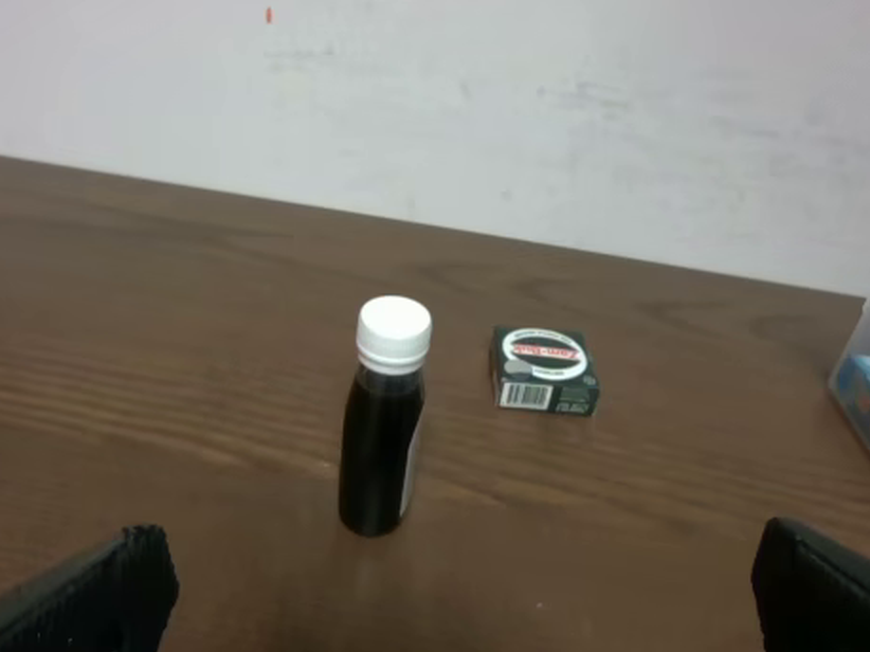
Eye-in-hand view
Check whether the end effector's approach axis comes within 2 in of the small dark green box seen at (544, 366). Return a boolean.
False
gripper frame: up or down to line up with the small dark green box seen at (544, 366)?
Down
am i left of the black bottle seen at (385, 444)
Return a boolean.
False
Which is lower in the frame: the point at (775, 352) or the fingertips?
The fingertips
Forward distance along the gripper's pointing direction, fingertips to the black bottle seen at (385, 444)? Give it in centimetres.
14.6 cm
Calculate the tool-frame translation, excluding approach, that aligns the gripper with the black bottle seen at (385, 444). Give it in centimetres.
2.7 cm left; 8.5 cm down
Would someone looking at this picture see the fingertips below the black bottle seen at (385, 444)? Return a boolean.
True
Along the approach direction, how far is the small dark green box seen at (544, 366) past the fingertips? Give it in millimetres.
268 mm
